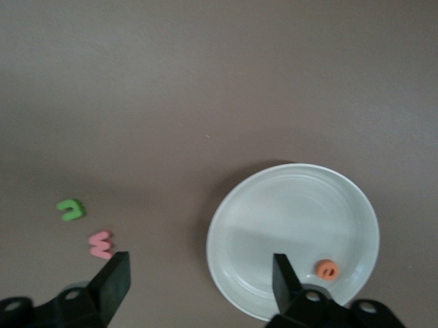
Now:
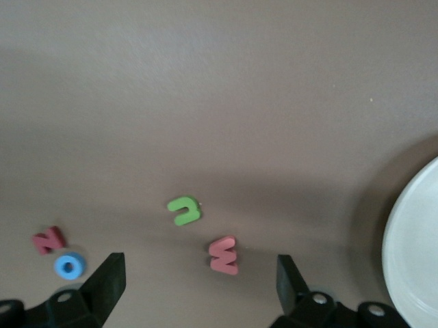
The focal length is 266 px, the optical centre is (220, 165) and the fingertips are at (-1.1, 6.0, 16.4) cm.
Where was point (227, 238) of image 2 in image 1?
[103, 231]
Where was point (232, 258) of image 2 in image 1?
[106, 247]
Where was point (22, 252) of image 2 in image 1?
out of view
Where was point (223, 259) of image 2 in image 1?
[99, 247]
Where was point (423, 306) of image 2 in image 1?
[248, 287]
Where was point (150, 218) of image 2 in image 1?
[43, 214]
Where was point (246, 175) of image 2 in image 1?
[118, 185]
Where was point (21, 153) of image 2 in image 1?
out of view
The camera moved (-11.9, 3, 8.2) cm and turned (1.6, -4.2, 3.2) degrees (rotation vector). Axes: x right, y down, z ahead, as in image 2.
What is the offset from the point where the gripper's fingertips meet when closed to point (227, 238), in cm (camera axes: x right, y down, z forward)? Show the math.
In image 1: (103, 231)
Lens distortion: small
With the camera's turn undone = (103, 231) rotated by (-1.6, 4.2, -3.2) degrees = (129, 243)
Disparity in x = 129 - 227 = -98 px
Pixels from centre = 129 - 220 = -91 px
Depth = (focal length · move right - pixels from centre · move ahead) / disparity = (266 · (-11.9) - (-91) · 8.2) / (-98) = (-3165.4 - (-746.2)) / (-98) = -2419.2 / (-98) = 24.7 cm
Right of the camera = (x - centre x) · depth / focal length = (227 - 220) · 24.7 / 266 = 0.7 cm
Down from the camera = (y - centre y) · depth / focal length = (238 - 165) · 24.7 / 266 = 6.8 cm
From the fingertips = (right, down, depth) - fingertips = (0.7, 6.8, 24.7) - (-1.1, 6.0, 16.4) = (1.8, 0.8, 8.3) cm
Between the fingers? no
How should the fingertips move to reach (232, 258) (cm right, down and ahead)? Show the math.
In image 1: (106, 247)
Lens distortion: small
With the camera's turn undone = (106, 247) rotated by (-1.6, 4.2, -3.2) degrees = (132, 258)
Disparity in x = 132 - 232 = -100 px
Pixels from centre = 132 - 220 = -88 px
Depth = (focal length · move right - pixels from centre · move ahead) / disparity = (266 · (-11.9) - (-88) · 8.2) / (-100) = (-3165.4 - (-721.6)) / (-100) = -2443.8 / (-100) = 24.4 cm
Right of the camera = (x - centre x) · depth / focal length = (232 - 220) · 24.4 / 266 = 1.1 cm
Down from the camera = (y - centre y) · depth / focal length = (258 - 165) · 24.4 / 266 = 8.5 cm
From the fingertips = (right, down, depth) - fingertips = (1.1, 8.5, 24.4) - (-1.1, 6.0, 16.4) = (2.2, 2.5, 8.0) cm
Between the fingers? no
